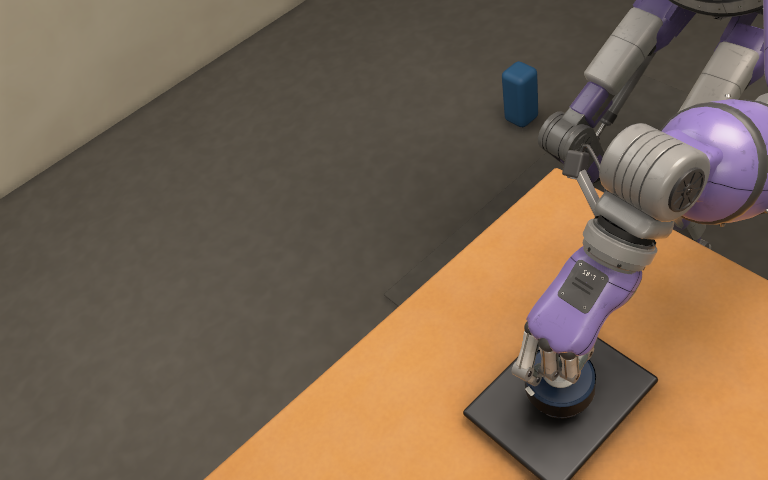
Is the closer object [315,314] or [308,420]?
[308,420]

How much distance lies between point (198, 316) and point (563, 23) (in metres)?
1.496

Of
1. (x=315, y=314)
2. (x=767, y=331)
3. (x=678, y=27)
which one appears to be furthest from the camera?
(x=315, y=314)

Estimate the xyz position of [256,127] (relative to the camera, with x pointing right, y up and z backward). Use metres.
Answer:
(-0.410, 0.361, -2.344)

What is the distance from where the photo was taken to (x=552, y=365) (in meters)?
0.698

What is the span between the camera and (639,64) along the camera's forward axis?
140.0cm

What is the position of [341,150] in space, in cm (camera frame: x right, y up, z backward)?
(-12.8, 27.0, -220.0)

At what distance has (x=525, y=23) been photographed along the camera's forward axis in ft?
8.001

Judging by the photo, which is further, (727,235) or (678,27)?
(727,235)

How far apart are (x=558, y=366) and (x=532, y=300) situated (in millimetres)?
183

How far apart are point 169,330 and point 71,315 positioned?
309 mm

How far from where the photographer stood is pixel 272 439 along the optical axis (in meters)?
0.826

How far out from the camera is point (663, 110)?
2051 millimetres

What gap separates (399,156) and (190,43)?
0.932 meters

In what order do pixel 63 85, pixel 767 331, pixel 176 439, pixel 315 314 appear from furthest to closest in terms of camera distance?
pixel 63 85, pixel 315 314, pixel 176 439, pixel 767 331

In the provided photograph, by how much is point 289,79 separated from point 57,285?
3.265 ft

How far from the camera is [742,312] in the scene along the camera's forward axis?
0.822 metres

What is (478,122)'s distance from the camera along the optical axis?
85.42 inches

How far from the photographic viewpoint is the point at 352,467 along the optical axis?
788mm

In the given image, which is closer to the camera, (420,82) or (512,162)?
(512,162)

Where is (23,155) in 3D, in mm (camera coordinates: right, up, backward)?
(-1150, 270, -2329)

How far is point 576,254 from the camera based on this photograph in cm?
67.5

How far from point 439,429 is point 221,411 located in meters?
1.019
